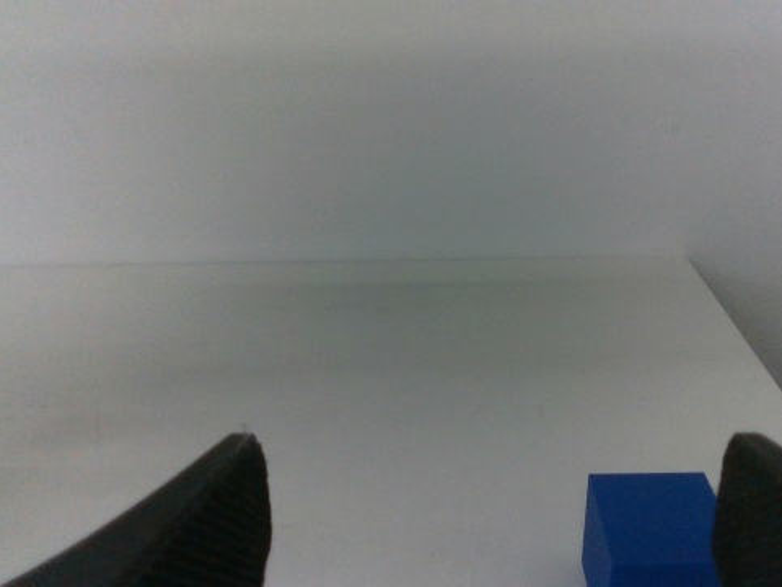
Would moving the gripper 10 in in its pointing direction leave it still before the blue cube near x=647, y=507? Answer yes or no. no
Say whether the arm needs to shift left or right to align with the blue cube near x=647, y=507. right
